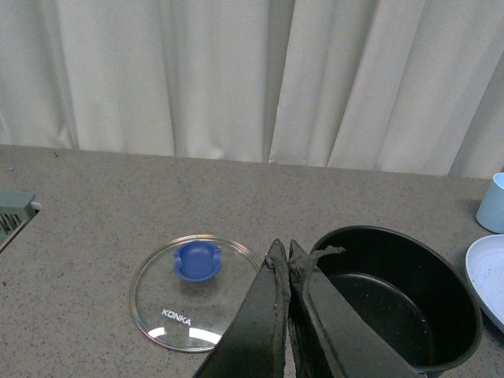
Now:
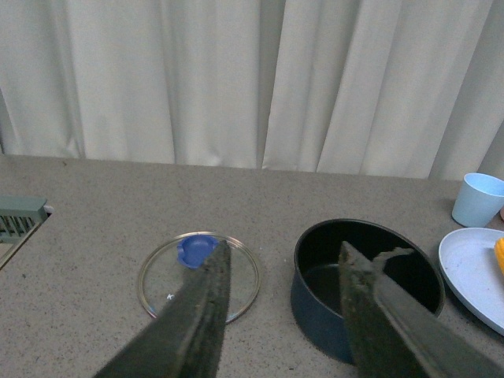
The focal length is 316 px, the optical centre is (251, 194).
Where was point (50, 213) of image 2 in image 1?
[37, 210]
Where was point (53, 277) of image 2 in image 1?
[37, 285]
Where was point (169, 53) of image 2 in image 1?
[168, 34]
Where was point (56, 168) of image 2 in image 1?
[47, 160]
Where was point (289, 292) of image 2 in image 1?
hidden
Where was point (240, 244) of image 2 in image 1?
[244, 249]
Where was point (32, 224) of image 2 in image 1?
[19, 222]
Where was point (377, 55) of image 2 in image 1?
[400, 39]
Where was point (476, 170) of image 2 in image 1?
[502, 168]
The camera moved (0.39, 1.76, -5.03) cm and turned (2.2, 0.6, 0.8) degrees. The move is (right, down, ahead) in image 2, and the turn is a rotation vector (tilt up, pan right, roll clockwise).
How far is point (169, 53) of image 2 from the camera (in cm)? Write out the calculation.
In image 1: (168, 34)
Lens distortion: small
Without the rotation = (168, 34) rotated by (-2.2, -0.6, -0.8) degrees = (164, 50)
Shift in x = 164 - 169 = -5 px, too small to triangulate
Depth by eye ~ 59.2 cm
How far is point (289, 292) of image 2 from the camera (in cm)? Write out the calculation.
In image 1: hidden, so can't triangulate
Depth by eye ~ 43.2 cm
